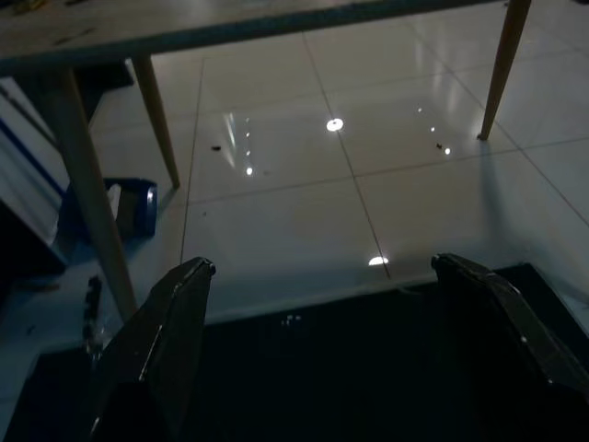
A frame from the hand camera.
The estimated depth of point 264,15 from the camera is 35.0 cm.
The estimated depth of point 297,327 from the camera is 90.8 cm.
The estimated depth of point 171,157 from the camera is 120.3 cm.
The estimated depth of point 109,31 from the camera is 37.1 cm.
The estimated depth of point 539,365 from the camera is 6.4 cm.
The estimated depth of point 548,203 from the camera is 108.0 cm.
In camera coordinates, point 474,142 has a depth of 129.4 cm.
